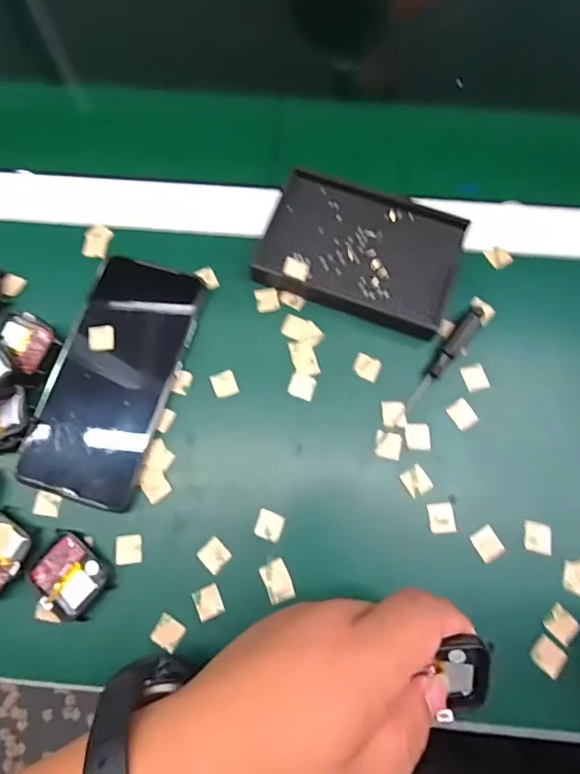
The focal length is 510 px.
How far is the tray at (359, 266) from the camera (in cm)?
36.7
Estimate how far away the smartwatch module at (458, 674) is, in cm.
22.9
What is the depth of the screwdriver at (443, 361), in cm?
34.5
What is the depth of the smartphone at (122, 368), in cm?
34.2
